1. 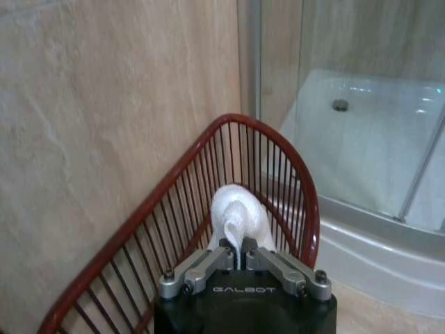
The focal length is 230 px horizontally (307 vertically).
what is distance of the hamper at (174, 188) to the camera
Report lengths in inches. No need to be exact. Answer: It's roughly 15in from the lens.
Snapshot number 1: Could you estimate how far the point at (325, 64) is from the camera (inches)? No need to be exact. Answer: It's 19in away.
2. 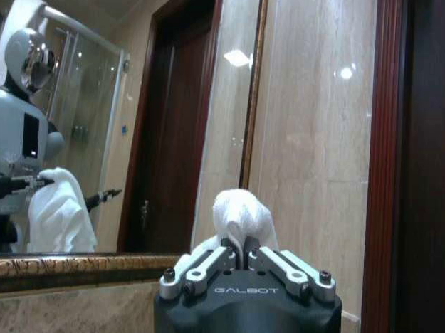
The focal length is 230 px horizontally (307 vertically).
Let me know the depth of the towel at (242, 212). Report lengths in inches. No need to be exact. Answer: About 8in.
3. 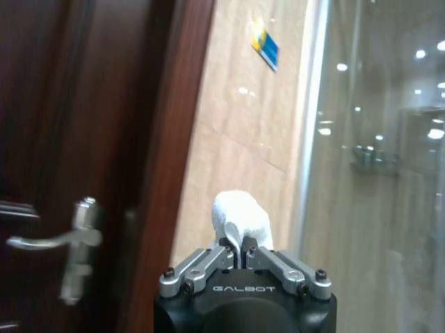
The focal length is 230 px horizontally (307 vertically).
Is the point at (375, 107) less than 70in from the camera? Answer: Yes.
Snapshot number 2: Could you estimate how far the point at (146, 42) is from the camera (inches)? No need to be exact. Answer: The depth is 66in.
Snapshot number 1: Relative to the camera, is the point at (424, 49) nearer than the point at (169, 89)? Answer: No.
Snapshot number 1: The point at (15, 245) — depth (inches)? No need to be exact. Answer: Close to 8in.
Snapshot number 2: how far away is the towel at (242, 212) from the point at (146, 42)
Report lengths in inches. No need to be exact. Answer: Around 67in, point to point.
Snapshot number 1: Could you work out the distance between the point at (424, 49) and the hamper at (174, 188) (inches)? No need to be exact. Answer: About 18in apart.
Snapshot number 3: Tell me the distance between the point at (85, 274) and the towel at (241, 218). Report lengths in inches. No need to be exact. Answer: Looks like 15in.
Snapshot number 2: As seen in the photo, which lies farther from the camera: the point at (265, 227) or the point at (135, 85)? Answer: That's the point at (135, 85).
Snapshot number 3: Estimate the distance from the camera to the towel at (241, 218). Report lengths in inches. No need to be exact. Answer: Depth: 8in.
